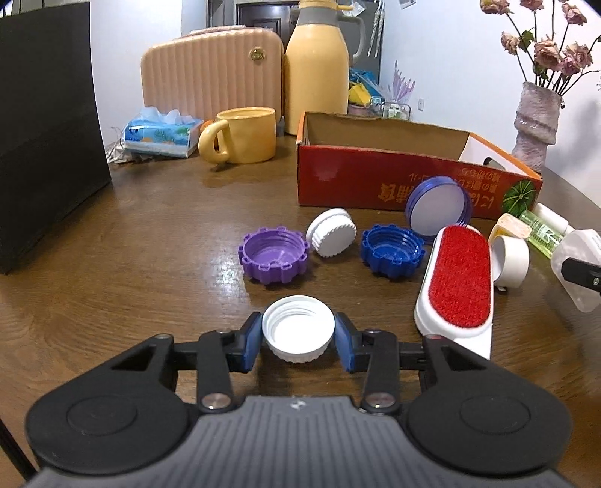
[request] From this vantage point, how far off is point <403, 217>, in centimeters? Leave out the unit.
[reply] 29.5
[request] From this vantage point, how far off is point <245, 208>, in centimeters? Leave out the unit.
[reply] 30.5
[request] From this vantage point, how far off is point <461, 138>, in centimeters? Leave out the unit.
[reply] 44.5
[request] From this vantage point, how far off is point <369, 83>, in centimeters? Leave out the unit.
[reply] 213.0
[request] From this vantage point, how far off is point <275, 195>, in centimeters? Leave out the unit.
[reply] 33.1
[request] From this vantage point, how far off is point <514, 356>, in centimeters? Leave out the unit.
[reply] 14.8
